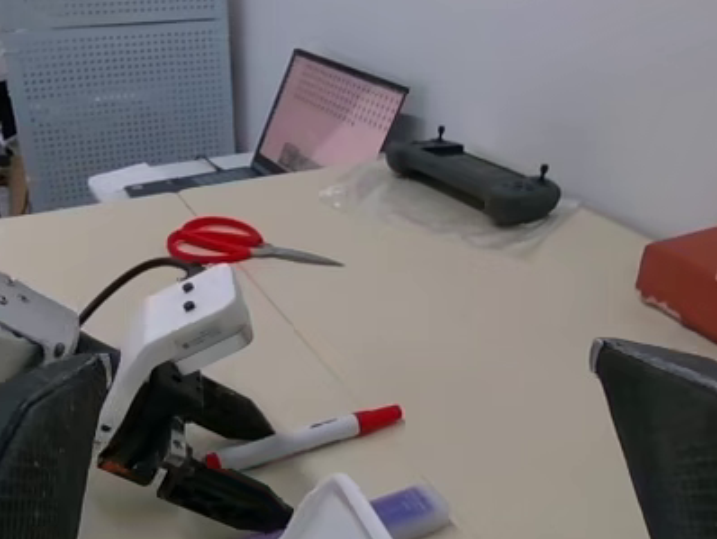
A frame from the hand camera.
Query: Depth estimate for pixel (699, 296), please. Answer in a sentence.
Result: As far as I can tell, pixel (699, 296) is 58.6 centimeters from the camera.
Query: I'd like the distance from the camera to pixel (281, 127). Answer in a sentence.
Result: From the lens, pixel (281, 127) is about 141.2 centimeters away.
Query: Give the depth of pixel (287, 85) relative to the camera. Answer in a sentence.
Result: Measured from the camera, pixel (287, 85) is 143.0 centimeters away.
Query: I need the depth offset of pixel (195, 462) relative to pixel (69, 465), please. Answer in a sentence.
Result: Compared with pixel (69, 465), pixel (195, 462) is farther from the lens by 27.0 centimeters.
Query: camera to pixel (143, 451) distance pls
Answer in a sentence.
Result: Measured from the camera, pixel (143, 451) is 34.8 centimeters away.
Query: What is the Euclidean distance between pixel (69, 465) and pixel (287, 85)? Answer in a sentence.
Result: The 3D distance between pixel (69, 465) and pixel (287, 85) comes to 140.9 centimeters.
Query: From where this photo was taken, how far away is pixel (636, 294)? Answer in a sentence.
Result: Pixel (636, 294) has a depth from the camera of 66.0 centimeters.
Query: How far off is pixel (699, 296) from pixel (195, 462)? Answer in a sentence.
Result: Taking depth into account, pixel (195, 462) and pixel (699, 296) are 43.0 centimeters apart.
